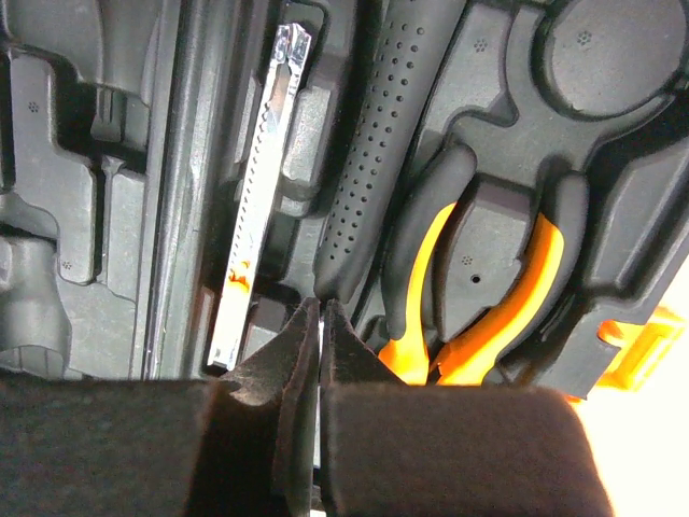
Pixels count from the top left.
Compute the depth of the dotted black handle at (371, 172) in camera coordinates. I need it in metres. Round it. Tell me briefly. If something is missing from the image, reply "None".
The dotted black handle at (371, 172) is at a depth of 0.13 m.
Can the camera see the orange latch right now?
yep
